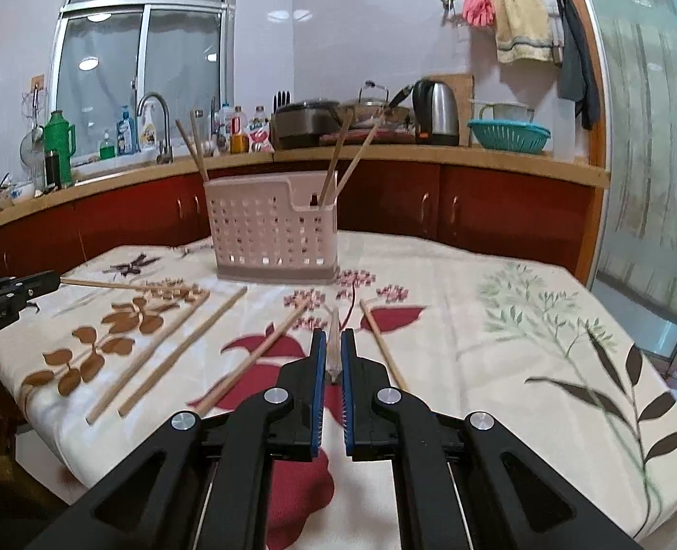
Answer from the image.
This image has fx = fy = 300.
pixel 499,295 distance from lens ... 14.2 inches.
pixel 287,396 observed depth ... 2.8 inches.
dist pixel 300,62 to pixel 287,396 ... 82.1 inches.
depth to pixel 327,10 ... 50.3 inches.
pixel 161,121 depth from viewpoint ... 48.4 inches.
